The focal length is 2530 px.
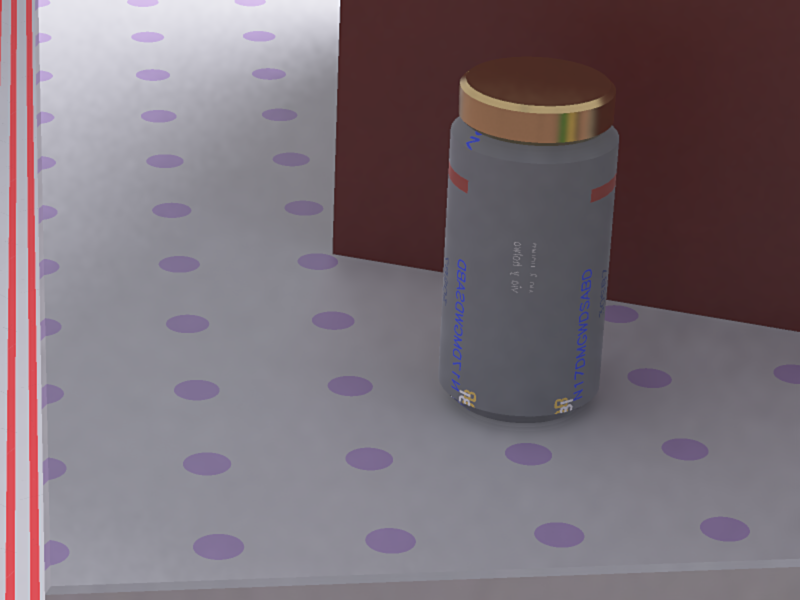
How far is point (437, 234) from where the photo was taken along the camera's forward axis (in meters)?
1.060

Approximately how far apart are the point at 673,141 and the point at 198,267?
0.206 metres

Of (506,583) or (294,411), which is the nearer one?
(506,583)

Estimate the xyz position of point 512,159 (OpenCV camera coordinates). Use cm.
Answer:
(4.0, -5.0, 89.5)

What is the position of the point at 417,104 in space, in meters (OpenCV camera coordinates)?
(0.007, -0.080, 1.039)

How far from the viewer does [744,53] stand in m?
0.987

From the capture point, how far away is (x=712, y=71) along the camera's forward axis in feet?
3.262

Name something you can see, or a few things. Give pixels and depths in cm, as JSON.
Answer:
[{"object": "jar", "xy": [528, 238], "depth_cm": 90.6}]

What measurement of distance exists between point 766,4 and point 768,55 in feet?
0.067

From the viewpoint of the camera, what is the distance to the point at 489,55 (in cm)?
102.1

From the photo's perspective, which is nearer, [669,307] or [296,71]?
[669,307]

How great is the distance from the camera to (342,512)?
0.878 metres

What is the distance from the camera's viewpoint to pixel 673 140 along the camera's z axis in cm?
101.1

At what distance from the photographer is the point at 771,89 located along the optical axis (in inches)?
38.96

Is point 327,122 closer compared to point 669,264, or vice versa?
point 669,264

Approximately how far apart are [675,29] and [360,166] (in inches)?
5.90

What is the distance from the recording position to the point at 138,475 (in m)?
0.896

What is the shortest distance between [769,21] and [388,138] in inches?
6.64
